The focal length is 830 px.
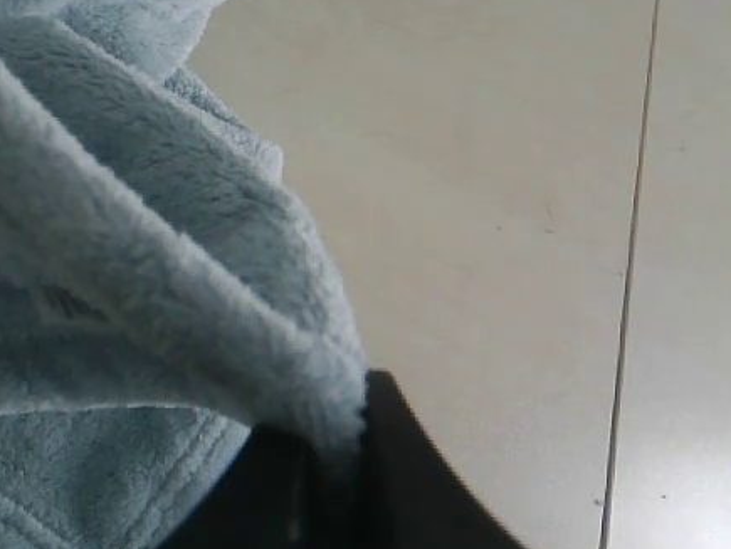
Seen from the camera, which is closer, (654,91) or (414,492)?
(414,492)

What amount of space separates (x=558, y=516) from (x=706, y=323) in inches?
6.59

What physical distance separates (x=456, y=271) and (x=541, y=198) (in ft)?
0.242

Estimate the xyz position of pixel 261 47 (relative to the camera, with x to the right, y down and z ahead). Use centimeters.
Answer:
(-4.2, -9.1, 32.7)

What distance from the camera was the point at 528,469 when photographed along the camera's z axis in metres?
0.397

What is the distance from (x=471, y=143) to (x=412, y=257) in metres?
0.070

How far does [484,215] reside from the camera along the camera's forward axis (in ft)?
1.300

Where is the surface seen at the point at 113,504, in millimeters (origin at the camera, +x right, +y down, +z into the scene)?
(-78, 71, 262)

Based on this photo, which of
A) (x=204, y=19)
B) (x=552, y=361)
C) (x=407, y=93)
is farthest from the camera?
(x=552, y=361)

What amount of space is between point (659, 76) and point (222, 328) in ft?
1.492

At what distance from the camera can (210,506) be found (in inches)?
3.25

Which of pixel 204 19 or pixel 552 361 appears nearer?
pixel 204 19

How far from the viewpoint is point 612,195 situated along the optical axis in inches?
18.04

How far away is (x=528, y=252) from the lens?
41.2cm

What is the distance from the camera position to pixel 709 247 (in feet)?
1.679

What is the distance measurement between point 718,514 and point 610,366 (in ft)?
0.390

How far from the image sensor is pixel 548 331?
16.34 inches

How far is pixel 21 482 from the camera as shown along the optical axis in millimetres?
250

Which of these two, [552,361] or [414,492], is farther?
[552,361]

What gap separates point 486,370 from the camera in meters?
0.387

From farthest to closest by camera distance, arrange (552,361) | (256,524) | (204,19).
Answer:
(552,361)
(204,19)
(256,524)

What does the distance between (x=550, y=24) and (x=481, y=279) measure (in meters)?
0.154

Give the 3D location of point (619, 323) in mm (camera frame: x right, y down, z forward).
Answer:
(135, 25, 450)
